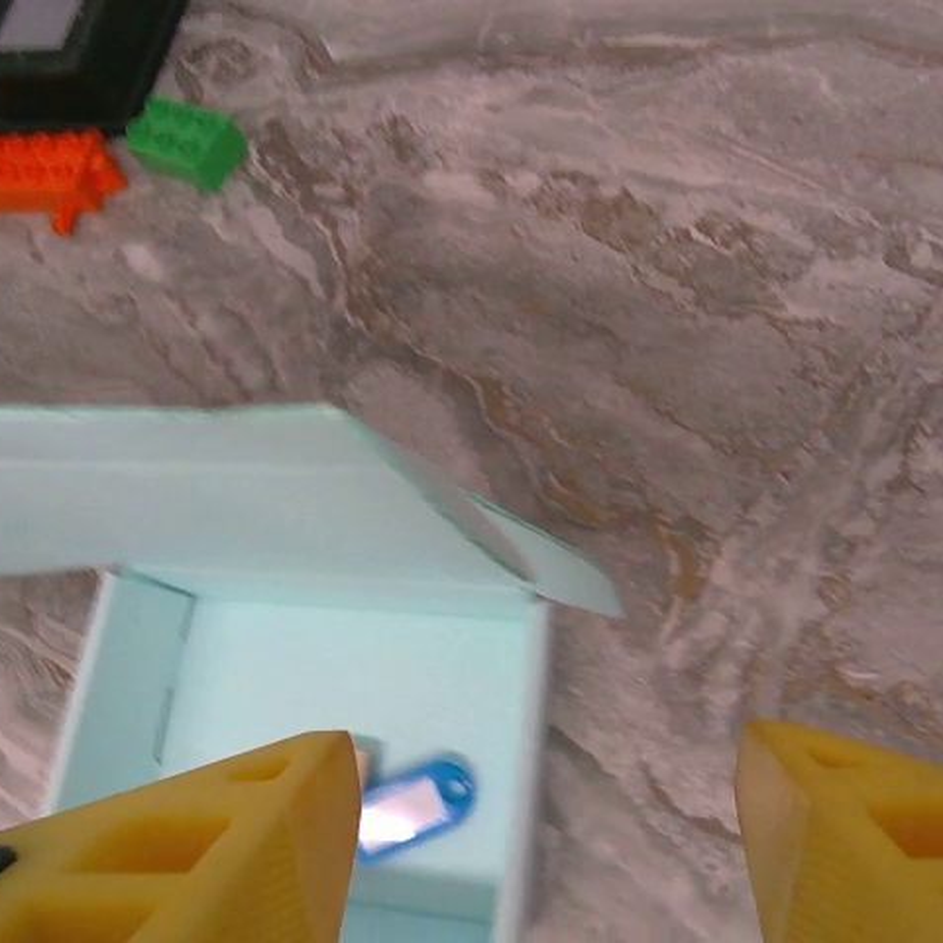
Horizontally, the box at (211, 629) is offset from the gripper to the left.
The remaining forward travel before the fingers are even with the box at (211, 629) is 172 mm.
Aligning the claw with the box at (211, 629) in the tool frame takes 127 mm to the left and 109 mm down.
